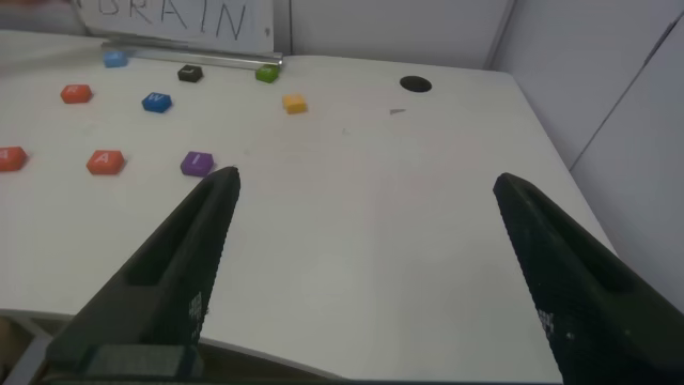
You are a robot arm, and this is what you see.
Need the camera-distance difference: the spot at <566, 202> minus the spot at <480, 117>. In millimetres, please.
-126

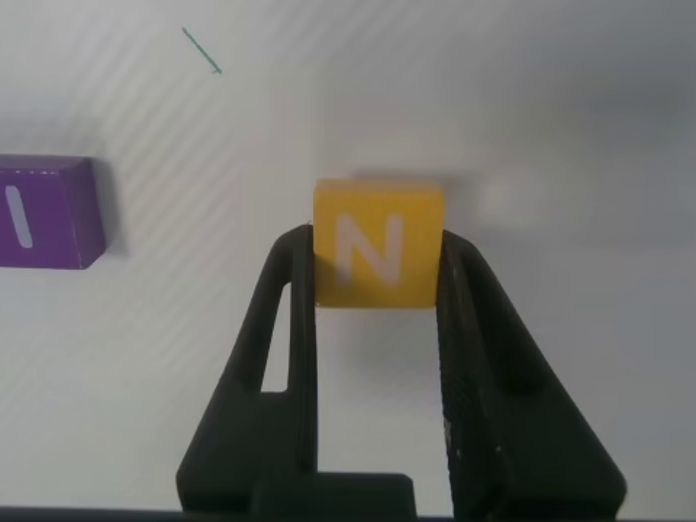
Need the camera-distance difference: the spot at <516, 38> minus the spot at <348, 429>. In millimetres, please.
-53

